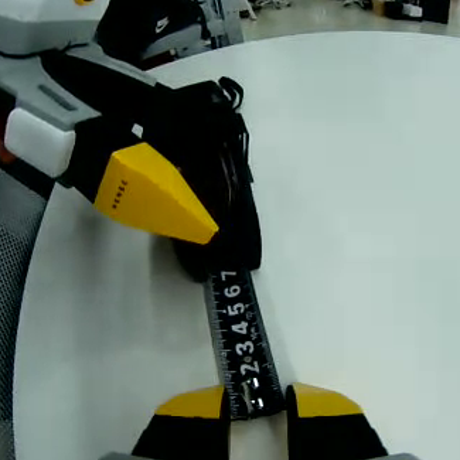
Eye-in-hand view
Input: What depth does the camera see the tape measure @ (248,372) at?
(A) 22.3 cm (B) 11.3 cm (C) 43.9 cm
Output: B
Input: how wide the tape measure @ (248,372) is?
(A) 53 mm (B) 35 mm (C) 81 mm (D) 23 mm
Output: D
